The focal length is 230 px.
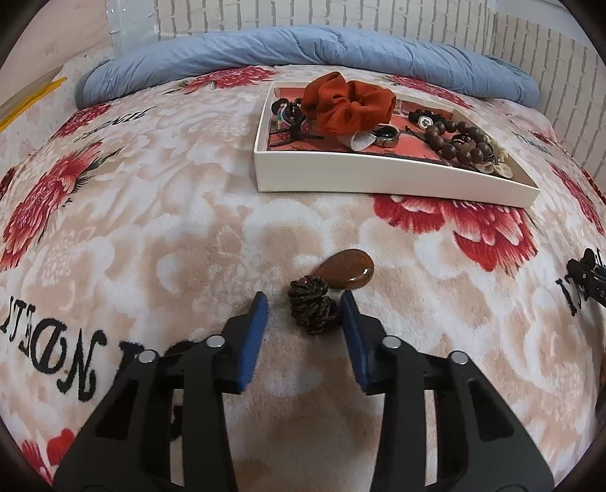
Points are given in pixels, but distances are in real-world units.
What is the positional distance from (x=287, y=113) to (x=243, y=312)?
0.658 feet

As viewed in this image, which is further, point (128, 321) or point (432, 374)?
point (128, 321)

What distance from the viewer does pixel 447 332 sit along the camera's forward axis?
110 millimetres

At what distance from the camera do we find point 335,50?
0.54 meters

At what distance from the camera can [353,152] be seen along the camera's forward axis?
0.21 meters

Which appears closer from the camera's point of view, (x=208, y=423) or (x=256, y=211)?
(x=208, y=423)

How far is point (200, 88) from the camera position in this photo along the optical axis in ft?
1.33

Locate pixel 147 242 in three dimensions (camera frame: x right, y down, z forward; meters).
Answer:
(-0.109, 0.001, 0.140)

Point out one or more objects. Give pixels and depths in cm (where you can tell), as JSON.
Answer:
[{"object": "orange scrunchie", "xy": [347, 101], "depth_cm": 17.4}, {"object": "rolled blue quilt", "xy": [303, 49], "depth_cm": 53.9}, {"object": "coiled dark cord", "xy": [312, 304]}, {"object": "wooden bead bracelet", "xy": [459, 142]}, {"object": "white tray", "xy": [378, 177], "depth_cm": 16.3}, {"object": "brown teardrop pendant", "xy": [347, 271], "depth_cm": 13.0}]

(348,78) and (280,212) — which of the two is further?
(348,78)

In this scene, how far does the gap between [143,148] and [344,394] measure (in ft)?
1.05

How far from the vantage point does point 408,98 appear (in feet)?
1.03

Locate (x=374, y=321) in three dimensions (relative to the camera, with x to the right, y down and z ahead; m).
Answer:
(0.030, 0.034, 0.092)

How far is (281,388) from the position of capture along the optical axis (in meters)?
0.09

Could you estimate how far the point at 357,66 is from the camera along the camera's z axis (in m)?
0.58

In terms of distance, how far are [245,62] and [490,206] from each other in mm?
721

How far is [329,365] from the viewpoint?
0.10 meters

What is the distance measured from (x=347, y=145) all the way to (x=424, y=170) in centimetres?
8.3
